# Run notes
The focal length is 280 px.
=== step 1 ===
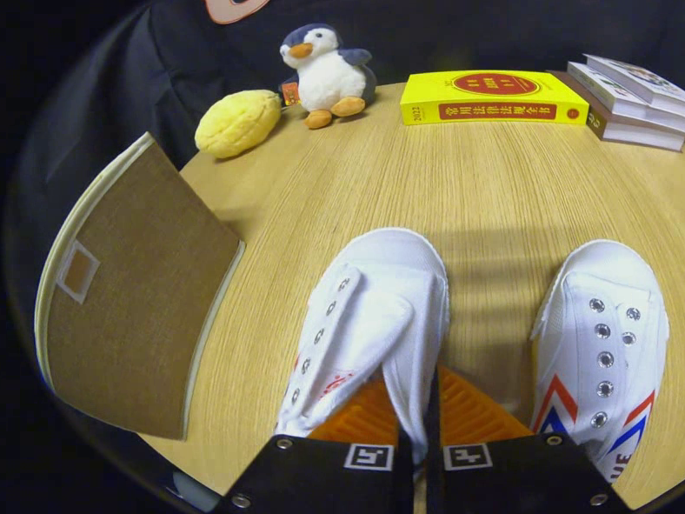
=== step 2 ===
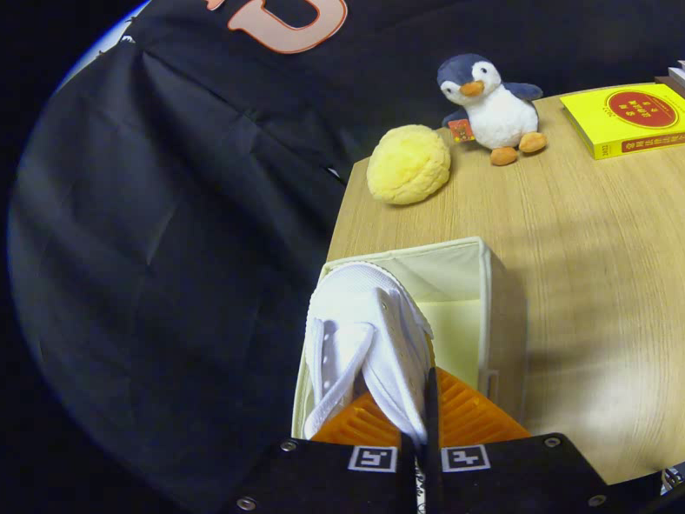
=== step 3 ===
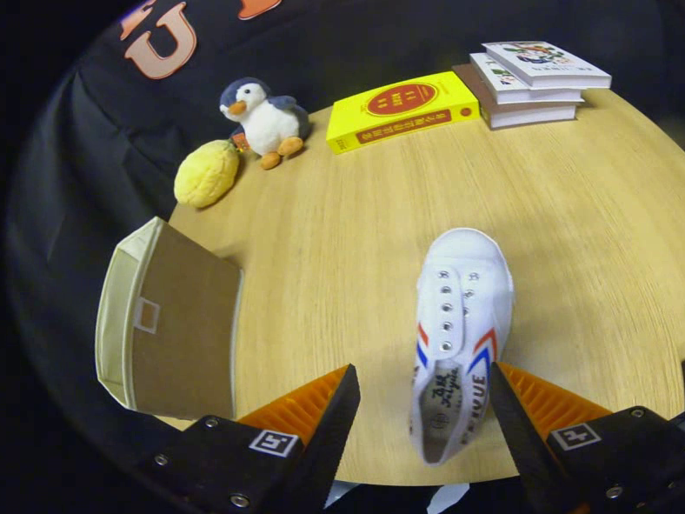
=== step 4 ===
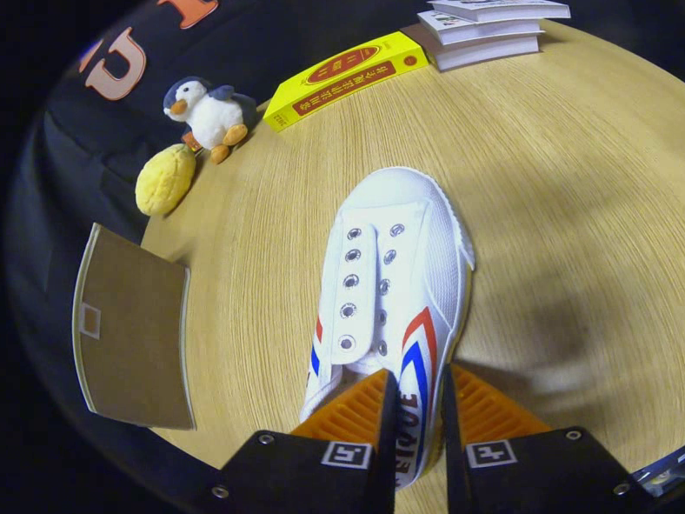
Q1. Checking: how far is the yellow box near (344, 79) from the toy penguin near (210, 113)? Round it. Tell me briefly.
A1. roughly 28 cm

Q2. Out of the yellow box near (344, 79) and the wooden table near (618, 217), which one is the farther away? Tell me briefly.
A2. Probably the yellow box.

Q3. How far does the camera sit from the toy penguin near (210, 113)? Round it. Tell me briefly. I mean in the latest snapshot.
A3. The toy penguin near (210, 113) sits about 44 cm away.

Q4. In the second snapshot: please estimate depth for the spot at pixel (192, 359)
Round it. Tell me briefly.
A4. That's 70 cm.

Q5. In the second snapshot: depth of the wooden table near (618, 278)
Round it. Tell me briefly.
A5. About 22 cm from the camera.

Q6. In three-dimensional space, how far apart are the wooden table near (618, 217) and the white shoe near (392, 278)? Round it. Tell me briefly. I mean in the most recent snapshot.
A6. Somewhere around 16 cm.

